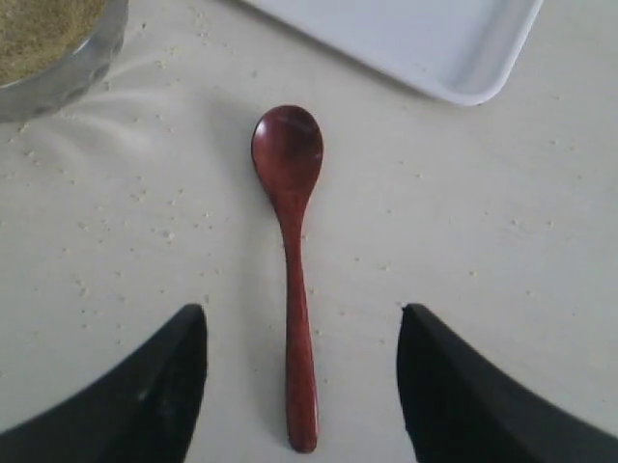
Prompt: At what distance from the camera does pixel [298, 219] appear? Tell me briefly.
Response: The z-distance from the camera to pixel [298, 219] is 268 mm.

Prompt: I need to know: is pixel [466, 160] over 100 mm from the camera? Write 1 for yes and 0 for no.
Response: 1

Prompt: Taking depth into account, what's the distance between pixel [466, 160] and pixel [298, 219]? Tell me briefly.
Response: The distance of pixel [466, 160] from pixel [298, 219] is about 113 mm.

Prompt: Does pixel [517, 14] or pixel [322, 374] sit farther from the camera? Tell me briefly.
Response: Of pixel [517, 14] and pixel [322, 374], the one sitting further away is pixel [517, 14].

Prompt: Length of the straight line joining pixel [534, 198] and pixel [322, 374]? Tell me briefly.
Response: The straight-line distance between pixel [534, 198] and pixel [322, 374] is 166 mm.

